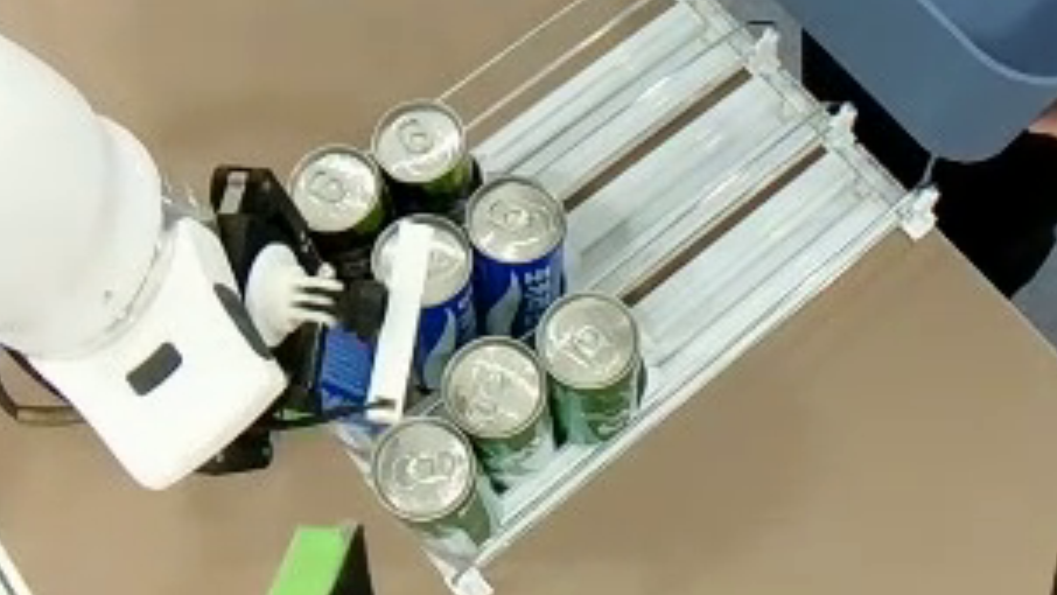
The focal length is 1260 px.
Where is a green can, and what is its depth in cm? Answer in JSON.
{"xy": [589, 337], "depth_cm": 62.1}
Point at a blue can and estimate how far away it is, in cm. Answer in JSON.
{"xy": [519, 225], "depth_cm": 64.2}
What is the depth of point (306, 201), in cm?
66.0
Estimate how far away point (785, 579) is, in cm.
71.2
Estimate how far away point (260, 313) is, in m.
0.457
